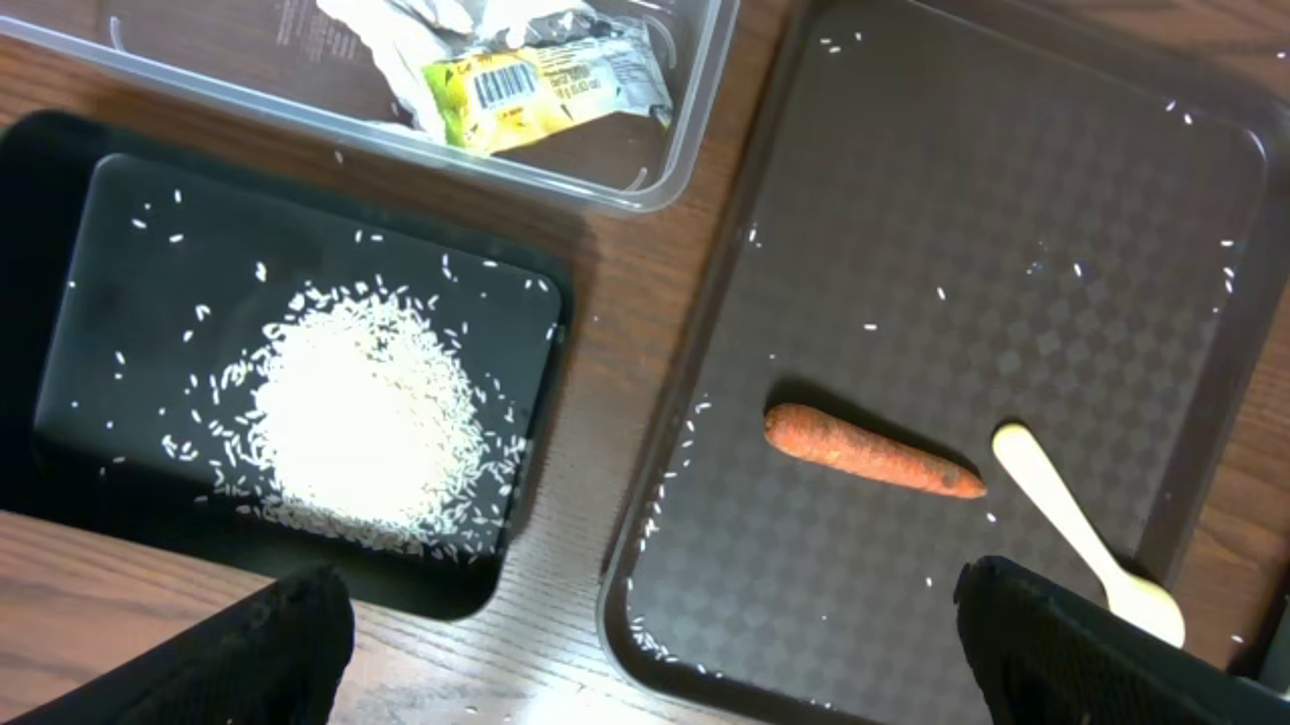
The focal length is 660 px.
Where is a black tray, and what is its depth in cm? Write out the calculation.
Position in the image: (1010, 210)
Opposite edges: (701, 301), (1210, 473)
Size in the image = √((1210 - 701)² + (473 - 301)²) = 537 px
Physical size ≈ 30.5 cm
Distance = focal length × physical size / size in the image = 660 × 30.5 / 537 = 37.5 cm
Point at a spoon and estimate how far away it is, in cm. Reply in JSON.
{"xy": [1139, 603], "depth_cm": 35.1}
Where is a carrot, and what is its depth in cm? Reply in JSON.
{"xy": [809, 433], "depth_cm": 33.4}
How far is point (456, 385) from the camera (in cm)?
34.8
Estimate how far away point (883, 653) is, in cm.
36.8
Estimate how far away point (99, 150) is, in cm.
32.7
